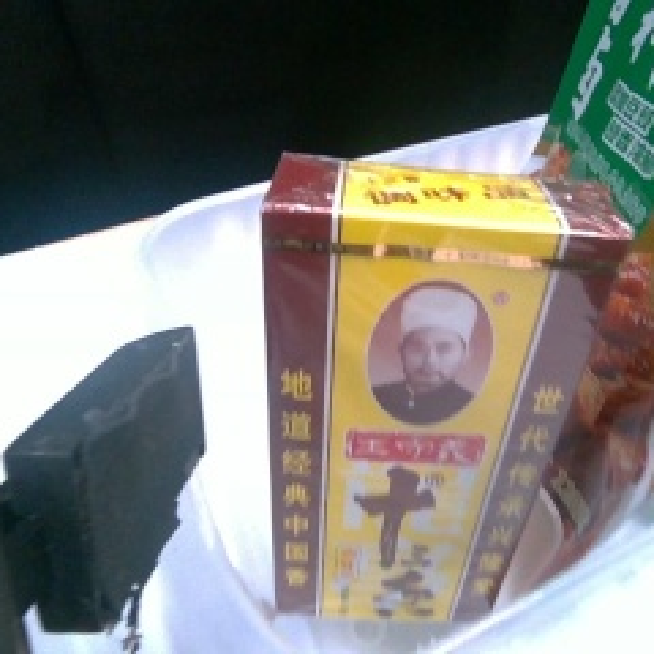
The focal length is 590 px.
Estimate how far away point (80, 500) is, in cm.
6.4
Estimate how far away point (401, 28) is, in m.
1.16
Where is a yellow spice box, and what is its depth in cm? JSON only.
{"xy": [440, 268], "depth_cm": 9.9}
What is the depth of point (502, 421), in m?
0.12
